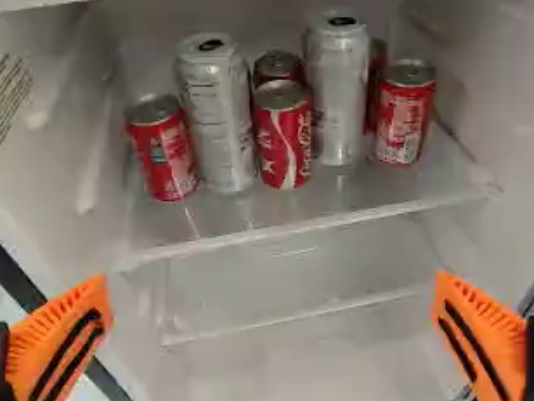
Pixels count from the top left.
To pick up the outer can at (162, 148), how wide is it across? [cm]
about 5.4 centimetres

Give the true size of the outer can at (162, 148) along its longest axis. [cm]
about 10.9 centimetres

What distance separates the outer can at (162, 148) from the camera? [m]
about 0.401 metres

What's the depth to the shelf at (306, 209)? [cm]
about 42.9 centimetres

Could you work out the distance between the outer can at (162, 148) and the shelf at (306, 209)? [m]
about 0.157 metres

